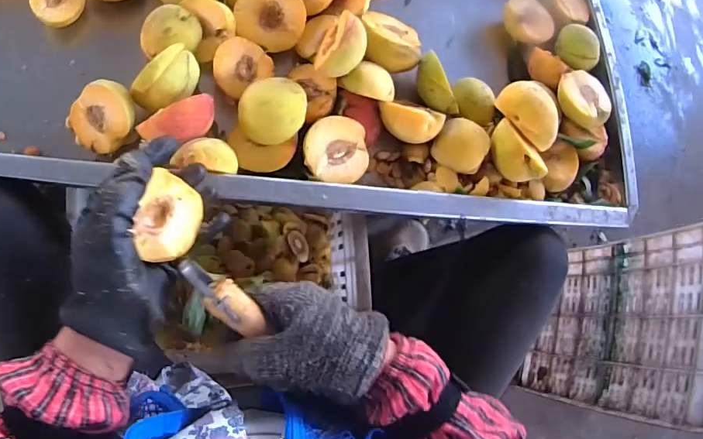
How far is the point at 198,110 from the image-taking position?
37.9 centimetres

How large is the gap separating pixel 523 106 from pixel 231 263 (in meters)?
0.420

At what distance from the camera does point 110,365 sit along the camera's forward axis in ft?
0.904

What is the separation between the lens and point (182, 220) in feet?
1.045

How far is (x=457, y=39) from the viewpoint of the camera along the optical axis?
53.9 centimetres

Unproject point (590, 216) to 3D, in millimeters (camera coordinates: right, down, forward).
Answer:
(274, 5, 490)

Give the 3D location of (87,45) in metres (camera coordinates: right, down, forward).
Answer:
(-0.269, -0.184, 0.420)

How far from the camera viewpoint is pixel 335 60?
402mm

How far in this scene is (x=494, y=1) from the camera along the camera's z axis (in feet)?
1.871

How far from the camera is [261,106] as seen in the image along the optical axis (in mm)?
395

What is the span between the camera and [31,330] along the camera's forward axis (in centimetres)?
33.5

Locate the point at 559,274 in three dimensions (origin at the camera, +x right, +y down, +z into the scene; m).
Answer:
(0.222, 0.060, 0.465)

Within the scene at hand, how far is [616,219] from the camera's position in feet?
1.658
